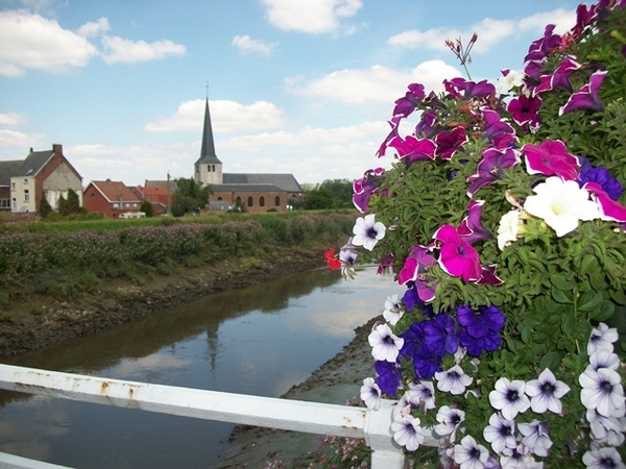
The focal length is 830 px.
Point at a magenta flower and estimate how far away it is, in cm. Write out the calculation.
Location: (457, 254)
Opposite edges: (439, 228), (474, 279)
Size in pixels = sqrt((474 - 439)**2 + (279 - 228)**2) = 62 px
Actual size ~ 7.1 cm
Distance = focal length * actual size / size in pixels = 830 * 7.1 / 62 = 95.0 cm
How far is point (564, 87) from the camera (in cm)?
96.0
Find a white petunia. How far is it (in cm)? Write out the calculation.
Location: (561, 204)
Opposite edges: (527, 197), (599, 213)
Size in pixels = sqrt((599 - 527)**2 + (213 - 197)**2) = 74 px
Actual size ~ 8.4 cm
Distance = focal length * actual size / size in pixels = 830 * 8.4 / 74 = 94.2 cm
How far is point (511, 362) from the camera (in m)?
0.956
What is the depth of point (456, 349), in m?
0.957
